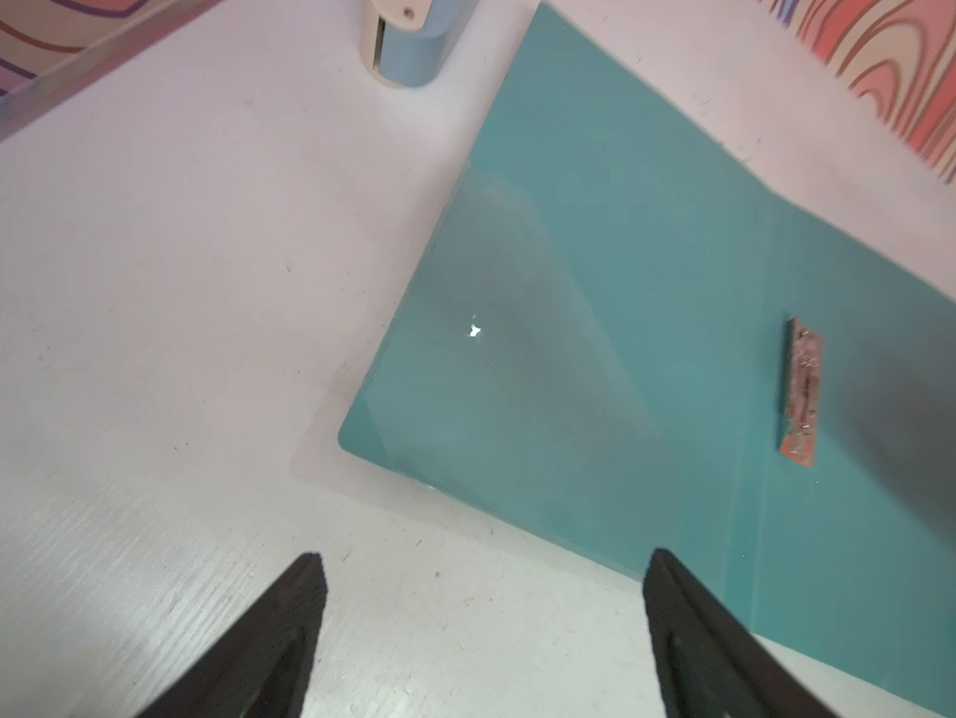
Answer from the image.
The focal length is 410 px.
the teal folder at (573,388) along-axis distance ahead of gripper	142 millimetres
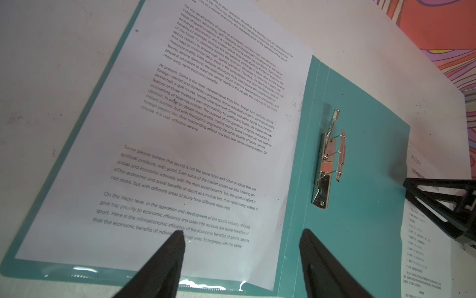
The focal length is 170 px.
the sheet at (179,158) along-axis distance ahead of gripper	79 millimetres
